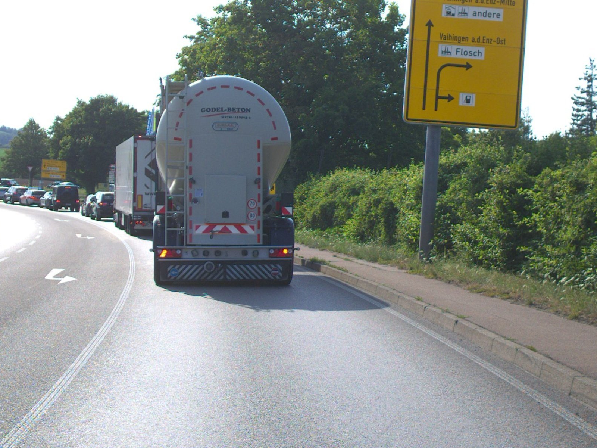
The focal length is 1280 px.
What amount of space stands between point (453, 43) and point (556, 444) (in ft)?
64.7

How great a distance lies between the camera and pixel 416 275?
81.1 ft

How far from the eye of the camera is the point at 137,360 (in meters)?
12.4

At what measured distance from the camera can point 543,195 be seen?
20.8 meters

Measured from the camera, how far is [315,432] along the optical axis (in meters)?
8.62

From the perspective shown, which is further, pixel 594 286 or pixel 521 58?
pixel 521 58

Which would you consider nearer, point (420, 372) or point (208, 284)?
point (420, 372)

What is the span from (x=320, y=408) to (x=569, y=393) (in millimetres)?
2161

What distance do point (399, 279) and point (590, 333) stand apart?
9.37 metres

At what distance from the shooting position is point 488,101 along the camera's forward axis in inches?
1075

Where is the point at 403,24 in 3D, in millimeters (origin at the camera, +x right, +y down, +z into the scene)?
(5177, -9717, 62751)

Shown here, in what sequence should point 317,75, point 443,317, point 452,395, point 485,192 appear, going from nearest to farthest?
point 452,395, point 443,317, point 485,192, point 317,75

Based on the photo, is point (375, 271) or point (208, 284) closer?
point (208, 284)

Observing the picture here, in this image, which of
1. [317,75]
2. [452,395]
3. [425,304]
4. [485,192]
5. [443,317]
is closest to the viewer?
[452,395]

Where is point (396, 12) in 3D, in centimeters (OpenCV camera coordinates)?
(488, -1049, 6388)

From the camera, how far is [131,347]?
13.5 meters

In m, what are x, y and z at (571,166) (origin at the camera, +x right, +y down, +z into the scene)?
(4.60, -0.97, 21.61)

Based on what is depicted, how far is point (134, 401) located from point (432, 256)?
1580 centimetres

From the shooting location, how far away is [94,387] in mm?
10639

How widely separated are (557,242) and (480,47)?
7.93 m

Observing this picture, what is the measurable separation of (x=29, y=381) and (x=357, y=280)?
13917 mm

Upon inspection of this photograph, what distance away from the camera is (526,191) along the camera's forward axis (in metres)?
22.1

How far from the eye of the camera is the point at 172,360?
1245 centimetres
